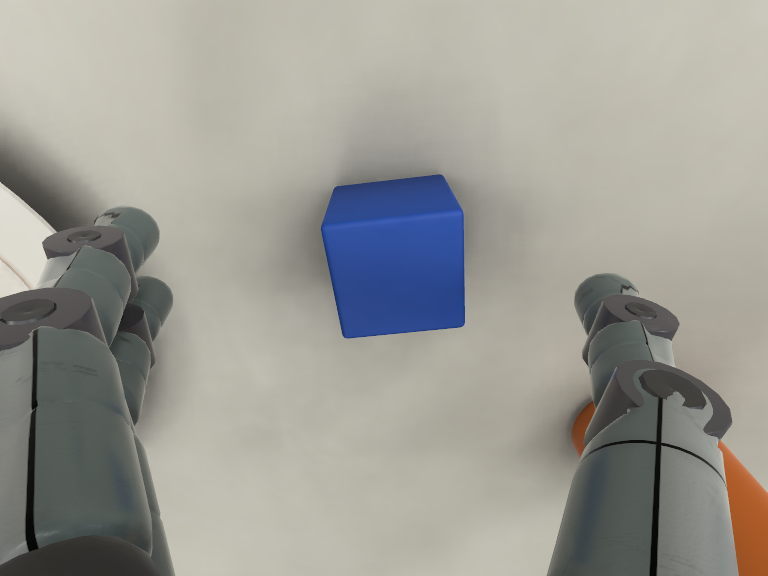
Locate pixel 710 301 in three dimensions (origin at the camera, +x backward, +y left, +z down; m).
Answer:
(-0.198, -0.161, 0.007)

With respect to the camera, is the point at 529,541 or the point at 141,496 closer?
the point at 141,496

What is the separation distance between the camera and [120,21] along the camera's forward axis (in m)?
0.137

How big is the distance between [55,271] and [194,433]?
0.611 ft

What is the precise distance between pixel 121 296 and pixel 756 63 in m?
0.219

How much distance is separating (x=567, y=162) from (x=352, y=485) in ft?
0.759

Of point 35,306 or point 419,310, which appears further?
point 419,310

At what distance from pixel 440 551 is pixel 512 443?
0.129 metres

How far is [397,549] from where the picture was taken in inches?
12.10

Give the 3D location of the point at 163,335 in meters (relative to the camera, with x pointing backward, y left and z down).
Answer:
(-0.204, 0.112, 0.024)

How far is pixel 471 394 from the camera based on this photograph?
0.745 ft

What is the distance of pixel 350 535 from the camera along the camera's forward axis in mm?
297

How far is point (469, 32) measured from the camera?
0.460 feet

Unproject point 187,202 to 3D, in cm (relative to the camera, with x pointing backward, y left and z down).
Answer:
(-16.9, 8.3, -3.6)

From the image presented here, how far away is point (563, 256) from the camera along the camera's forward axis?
0.604 feet

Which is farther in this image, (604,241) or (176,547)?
(176,547)

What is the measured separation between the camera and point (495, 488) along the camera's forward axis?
0.271 m

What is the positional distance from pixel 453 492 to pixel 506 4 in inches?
10.72

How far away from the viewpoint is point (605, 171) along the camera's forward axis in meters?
0.165

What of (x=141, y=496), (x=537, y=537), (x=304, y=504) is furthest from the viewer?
(x=537, y=537)

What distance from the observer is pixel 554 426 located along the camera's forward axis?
24.1 cm

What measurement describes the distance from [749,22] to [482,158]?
0.099 metres

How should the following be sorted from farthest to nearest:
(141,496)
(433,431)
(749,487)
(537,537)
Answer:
(537,537) → (433,431) → (749,487) → (141,496)
